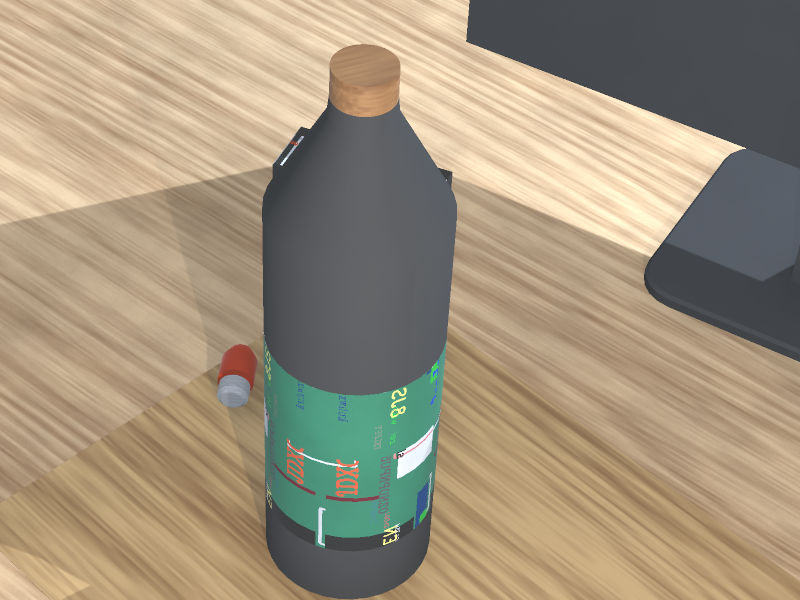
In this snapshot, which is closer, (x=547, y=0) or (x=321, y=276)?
(x=321, y=276)

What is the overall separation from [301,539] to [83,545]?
0.410ft

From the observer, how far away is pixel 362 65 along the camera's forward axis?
2.539 feet

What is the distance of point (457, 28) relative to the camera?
1330mm

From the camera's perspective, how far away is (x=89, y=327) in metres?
1.094

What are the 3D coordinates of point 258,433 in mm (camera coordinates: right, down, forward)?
(-80, 75, 1038)

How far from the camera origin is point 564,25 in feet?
3.749

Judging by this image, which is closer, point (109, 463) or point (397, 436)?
point (397, 436)

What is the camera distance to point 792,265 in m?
1.145

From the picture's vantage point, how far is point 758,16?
41.90 inches

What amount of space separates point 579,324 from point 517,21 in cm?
19.9

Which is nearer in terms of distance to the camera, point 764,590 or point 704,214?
point 764,590

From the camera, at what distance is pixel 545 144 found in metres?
1.237

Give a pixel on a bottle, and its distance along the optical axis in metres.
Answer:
(354, 338), 0.825 metres

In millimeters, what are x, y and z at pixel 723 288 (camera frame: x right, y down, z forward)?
(198, -7, 1127)

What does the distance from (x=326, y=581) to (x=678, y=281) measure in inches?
12.52

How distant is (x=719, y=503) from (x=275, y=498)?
0.832ft

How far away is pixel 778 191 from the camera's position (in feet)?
3.926
